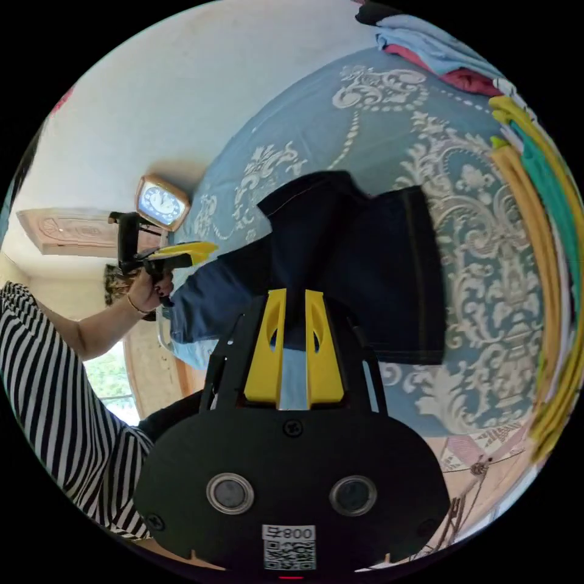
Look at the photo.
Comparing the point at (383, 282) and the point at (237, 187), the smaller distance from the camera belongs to the point at (383, 282).
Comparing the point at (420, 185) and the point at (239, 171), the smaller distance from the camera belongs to the point at (420, 185).
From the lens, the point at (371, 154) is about 15.9 cm away.
